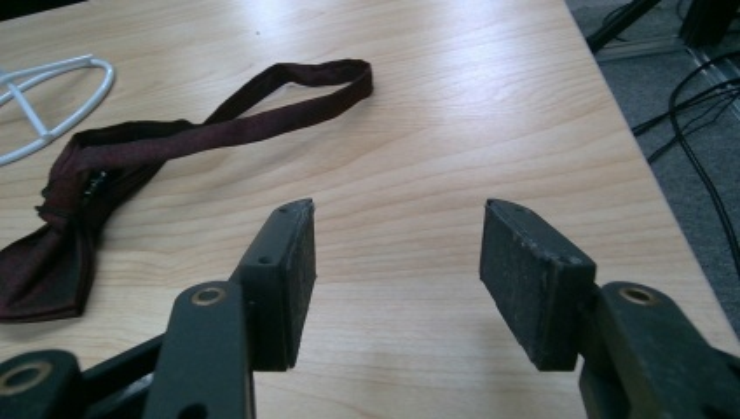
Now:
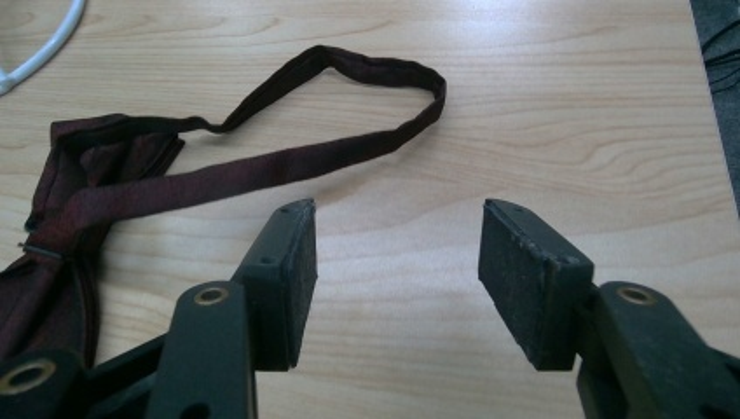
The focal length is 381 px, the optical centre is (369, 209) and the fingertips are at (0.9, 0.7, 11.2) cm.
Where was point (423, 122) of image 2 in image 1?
[356, 93]
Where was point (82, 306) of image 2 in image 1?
[80, 263]
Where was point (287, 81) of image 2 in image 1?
[255, 92]
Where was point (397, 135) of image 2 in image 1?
[334, 103]
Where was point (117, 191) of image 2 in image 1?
[111, 148]
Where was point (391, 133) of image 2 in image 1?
[327, 99]
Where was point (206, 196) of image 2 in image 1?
[180, 151]
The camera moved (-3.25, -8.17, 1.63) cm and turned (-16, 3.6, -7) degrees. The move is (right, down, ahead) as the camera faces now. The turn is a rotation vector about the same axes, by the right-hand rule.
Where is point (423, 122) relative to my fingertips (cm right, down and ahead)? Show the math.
In image 1: (356, 93)
Lens distortion: small
With the camera's turn undone = (356, 93) rotated by (16, -3.6, 7) degrees = (352, -41)
Parallax in y = -41 - 122 = -163 px
Pixels from centre = -41 - 209 = -250 px
Depth = (focal length * move down - pixels from centre * move ahead) / parallax = (381 * (-8.17) - (-250) * 1.63) / (-163) = (-3112.77 - (-407.5)) / (-163) = -2705.27 / (-163) = 16.6 cm
Right of the camera = (x - centre x) * depth / focal length = (423 - 369) * 16.6 / 381 = 2.4 cm
Down from the camera = (y - centre y) * depth / focal length = (122 - 209) * 16.6 / 381 = -3.8 cm
From the fingertips = (right, down, depth) - fingertips = (2.4, -3.8, 16.6) - (0.9, 0.7, 11.2) = (1.5, -4.5, 5.4) cm
Between the fingers? no
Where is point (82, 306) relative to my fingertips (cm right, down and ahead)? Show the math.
In image 1: (80, 263)
Lens distortion: small
With the camera's turn undone = (80, 263) rotated by (16, -3.6, 7) degrees = (38, 116)
Parallax in y = 116 - 306 = -190 px
Pixels from centre = 116 - 209 = -93 px
Depth = (focal length * move down - pixels from centre * move ahead) / parallax = (381 * (-8.17) - (-93) * 1.63) / (-190) = (-3112.77 - (-151.59)) / (-190) = -2961.18 / (-190) = 15.6 cm
Right of the camera: about -11.9 cm
Down from the camera: about 4.0 cm
From the fingertips = (right, down, depth) - fingertips = (-11.9, 4.0, 15.6) - (0.9, 0.7, 11.2) = (-12.8, 3.3, 4.4) cm
Between the fingers? no
